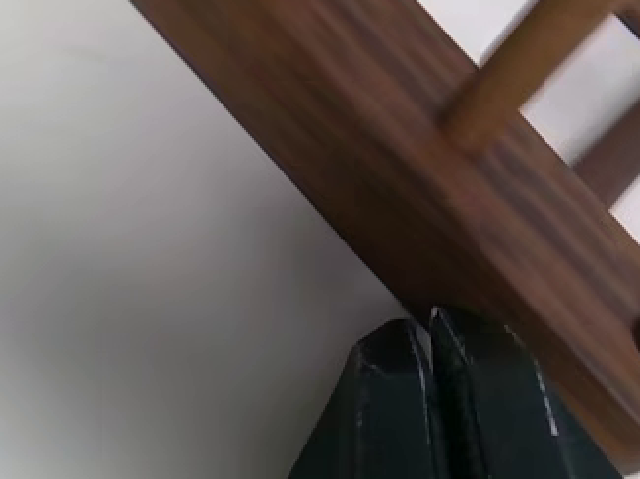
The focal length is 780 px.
> How far off is the surface at (30, 77) from whoever took this picture?
10.6 cm
> How long would a straight line from the surface at (290, 103) to the surface at (30, 77) be?
3.5 cm
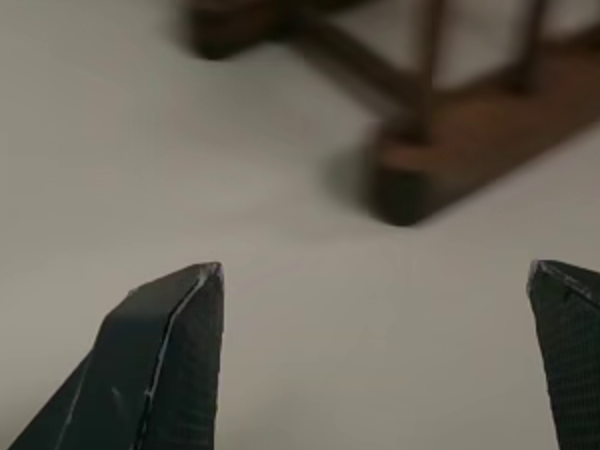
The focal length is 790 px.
> How far off is the surface at (357, 81) from whoever took this picture?
24.7 cm
> How long would a straight line from the surface at (151, 445) to the surface at (213, 333) be?
2.8 cm
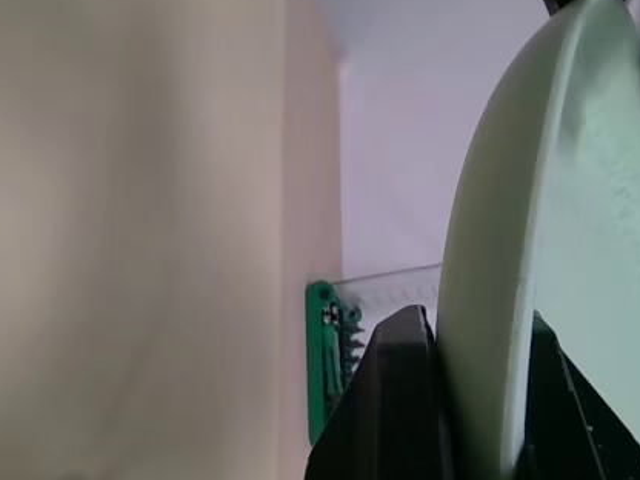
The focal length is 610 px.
> How far off is the surface at (500, 403) from whoever took this picture?
6.2 cm
> How long would a straight line from the surface at (490, 380) to the surface at (494, 416) be?
0.4 cm
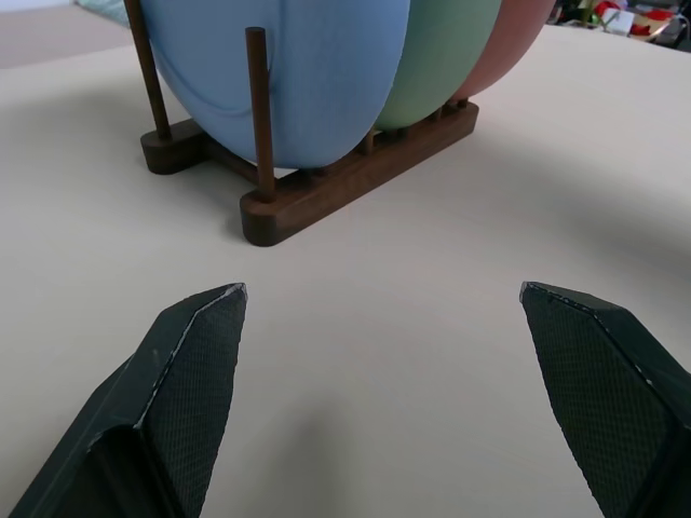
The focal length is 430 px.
> How far off is the surface at (180, 89) from whoever took this picture?
22.4 cm
> How long would a straight line from the surface at (296, 136) to the surface at (232, 336) be?
11.8 cm
